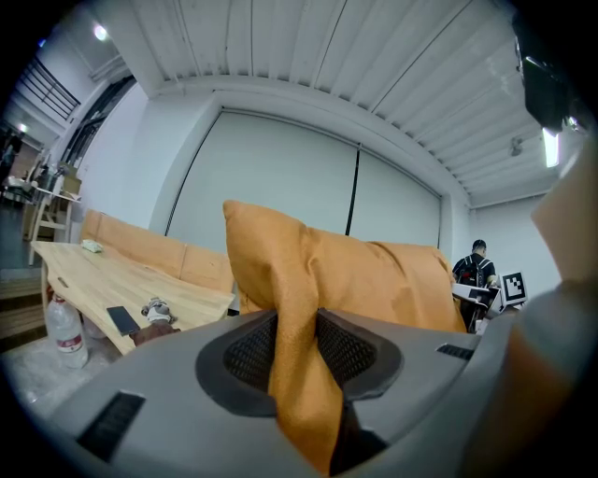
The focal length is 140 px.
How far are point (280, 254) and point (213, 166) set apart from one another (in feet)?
5.158

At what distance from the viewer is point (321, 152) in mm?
1408

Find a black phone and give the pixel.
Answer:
(121,321)

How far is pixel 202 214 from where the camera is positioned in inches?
46.13

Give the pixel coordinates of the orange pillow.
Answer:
[374, 280]

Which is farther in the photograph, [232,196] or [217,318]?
[232,196]

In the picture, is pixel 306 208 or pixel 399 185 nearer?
pixel 306 208

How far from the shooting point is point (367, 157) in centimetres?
150.8

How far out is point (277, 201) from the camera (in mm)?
1295

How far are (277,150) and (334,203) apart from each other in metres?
0.814

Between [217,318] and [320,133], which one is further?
[320,133]

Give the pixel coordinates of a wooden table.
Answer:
(103,278)

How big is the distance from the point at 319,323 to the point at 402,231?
6.347ft

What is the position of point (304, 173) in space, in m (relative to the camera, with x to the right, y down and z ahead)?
(0.070, -0.675, 1.357)

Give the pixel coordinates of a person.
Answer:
(476, 271)

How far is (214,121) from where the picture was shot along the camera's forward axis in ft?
4.043

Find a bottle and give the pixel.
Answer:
[64,329]

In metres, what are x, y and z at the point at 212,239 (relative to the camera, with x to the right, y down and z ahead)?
(-0.766, -0.001, 1.176)

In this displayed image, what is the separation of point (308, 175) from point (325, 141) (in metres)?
0.535

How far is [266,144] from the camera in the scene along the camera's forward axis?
131.4 cm

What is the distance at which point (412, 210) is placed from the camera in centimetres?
158.9

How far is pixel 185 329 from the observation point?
0.400 m
